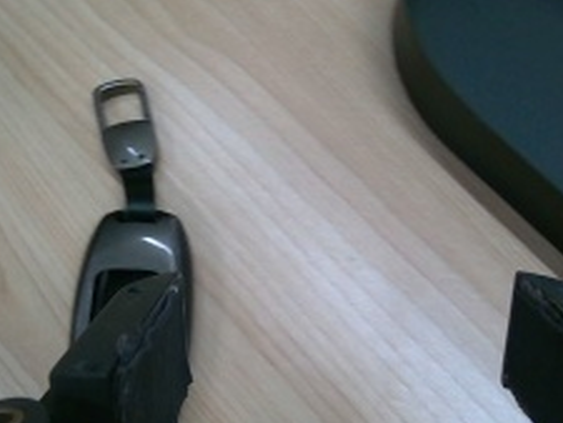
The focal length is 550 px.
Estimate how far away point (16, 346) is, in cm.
19.8
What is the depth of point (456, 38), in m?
0.233
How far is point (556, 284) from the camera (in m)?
0.093
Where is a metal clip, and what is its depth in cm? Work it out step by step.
Location: (128, 138)
Edge pixels: (109, 154), (155, 145)
Size in pixels = √((155 - 109)² + (154 - 145)²) = 47 px
Actual size ≈ 1.8 cm
Depth = focal length × actual size / size in pixels = 550 × 1.8 / 47 = 21.1 cm
